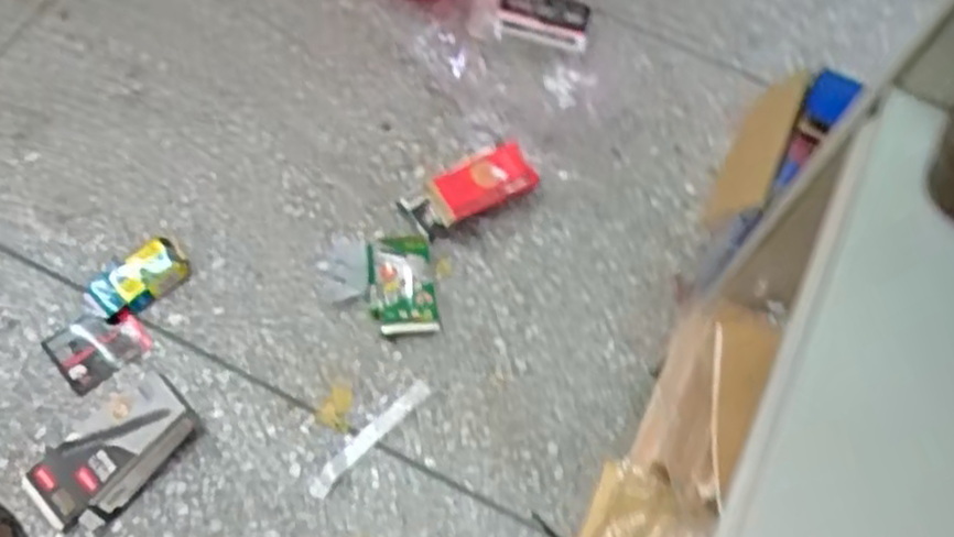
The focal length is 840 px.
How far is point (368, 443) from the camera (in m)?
1.017
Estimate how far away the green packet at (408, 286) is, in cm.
109.5
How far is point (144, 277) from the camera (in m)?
1.079
